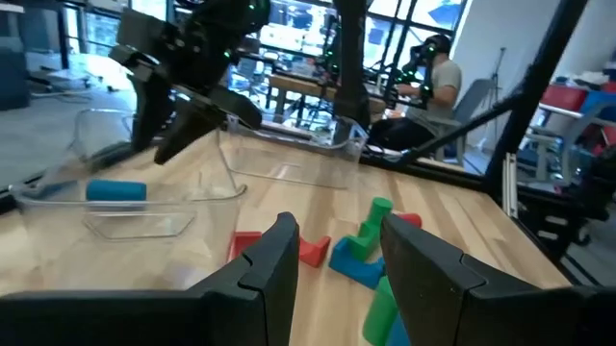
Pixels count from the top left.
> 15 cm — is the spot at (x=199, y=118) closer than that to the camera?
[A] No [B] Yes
A
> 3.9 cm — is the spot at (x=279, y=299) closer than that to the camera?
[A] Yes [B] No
B
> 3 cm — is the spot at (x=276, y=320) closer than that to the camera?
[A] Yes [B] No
B
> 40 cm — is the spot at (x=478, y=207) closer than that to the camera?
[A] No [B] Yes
A
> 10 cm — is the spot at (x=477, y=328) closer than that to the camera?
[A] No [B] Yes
B
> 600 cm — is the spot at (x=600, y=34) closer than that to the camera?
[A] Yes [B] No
A
